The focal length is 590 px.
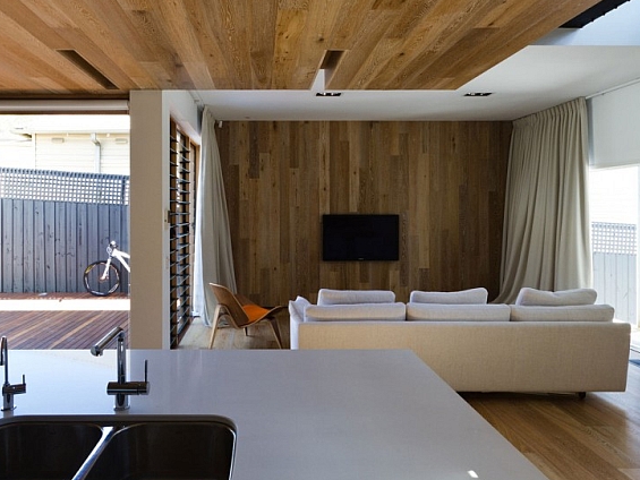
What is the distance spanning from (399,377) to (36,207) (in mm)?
8277

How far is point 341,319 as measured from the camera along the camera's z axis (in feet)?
14.3

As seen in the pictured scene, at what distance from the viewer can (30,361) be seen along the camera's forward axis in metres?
1.88

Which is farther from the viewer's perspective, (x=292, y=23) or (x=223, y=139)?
(x=223, y=139)

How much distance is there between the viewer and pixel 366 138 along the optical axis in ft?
26.9

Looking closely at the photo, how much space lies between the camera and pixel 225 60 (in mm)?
2123

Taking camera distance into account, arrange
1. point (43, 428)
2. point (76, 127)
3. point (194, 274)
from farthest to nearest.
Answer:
point (76, 127) > point (194, 274) > point (43, 428)

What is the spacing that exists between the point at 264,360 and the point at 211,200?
17.4 ft

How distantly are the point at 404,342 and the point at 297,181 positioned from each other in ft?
13.7

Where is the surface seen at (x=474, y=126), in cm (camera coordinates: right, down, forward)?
(214, -161, 842)

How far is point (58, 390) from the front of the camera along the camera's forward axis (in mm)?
1607

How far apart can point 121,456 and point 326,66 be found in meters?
1.62

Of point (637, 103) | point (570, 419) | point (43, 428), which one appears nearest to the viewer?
point (43, 428)

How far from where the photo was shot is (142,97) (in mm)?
4165

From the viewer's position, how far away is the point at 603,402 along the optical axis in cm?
459

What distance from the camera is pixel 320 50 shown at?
2006 mm

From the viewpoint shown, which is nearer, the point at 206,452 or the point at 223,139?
the point at 206,452

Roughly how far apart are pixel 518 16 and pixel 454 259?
688 cm

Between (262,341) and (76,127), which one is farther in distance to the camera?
(76,127)

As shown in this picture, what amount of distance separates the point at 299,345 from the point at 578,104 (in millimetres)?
4630

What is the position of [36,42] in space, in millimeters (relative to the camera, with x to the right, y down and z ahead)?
(-983, -686, 1915)

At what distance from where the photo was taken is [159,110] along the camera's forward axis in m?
4.18

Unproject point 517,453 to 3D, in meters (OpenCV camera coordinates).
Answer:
(0.41, 0.45, 1.32)
